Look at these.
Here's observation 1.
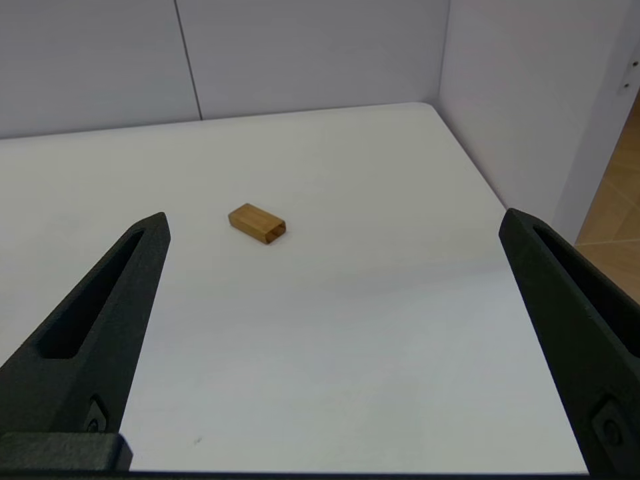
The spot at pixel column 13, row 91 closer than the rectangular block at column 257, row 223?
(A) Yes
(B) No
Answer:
B
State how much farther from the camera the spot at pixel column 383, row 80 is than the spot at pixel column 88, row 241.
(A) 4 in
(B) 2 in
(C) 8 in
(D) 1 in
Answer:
C
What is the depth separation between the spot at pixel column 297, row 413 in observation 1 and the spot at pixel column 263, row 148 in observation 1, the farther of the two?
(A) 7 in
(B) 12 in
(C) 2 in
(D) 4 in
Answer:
B
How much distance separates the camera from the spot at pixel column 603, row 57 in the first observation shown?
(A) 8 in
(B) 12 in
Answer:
B
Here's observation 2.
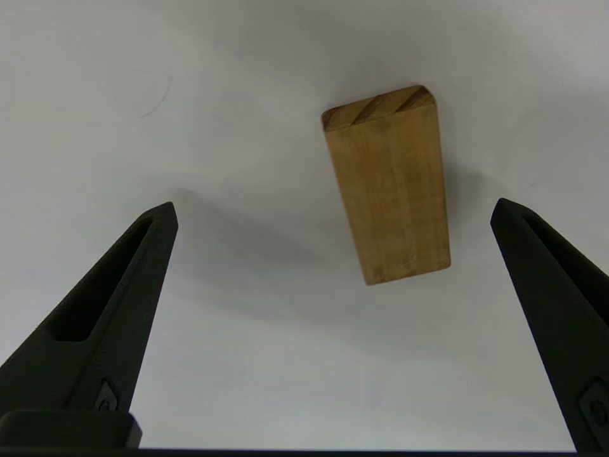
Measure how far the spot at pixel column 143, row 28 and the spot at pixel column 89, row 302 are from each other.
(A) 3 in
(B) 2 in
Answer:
A
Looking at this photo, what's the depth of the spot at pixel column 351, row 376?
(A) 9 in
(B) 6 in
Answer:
A
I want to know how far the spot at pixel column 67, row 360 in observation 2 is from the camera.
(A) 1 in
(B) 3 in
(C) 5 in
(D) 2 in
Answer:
B
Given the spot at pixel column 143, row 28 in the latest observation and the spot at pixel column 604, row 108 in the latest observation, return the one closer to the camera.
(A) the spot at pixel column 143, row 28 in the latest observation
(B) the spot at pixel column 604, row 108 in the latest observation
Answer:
A
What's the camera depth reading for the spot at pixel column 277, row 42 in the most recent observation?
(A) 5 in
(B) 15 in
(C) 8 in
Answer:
A
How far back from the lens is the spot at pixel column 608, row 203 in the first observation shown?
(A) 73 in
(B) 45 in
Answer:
A
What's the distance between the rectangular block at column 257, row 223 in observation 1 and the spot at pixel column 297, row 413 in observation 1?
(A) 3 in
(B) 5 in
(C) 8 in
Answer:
C
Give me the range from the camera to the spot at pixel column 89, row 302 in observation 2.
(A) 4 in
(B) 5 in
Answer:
A
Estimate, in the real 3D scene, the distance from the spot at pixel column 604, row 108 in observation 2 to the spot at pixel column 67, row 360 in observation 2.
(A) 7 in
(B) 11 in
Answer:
A
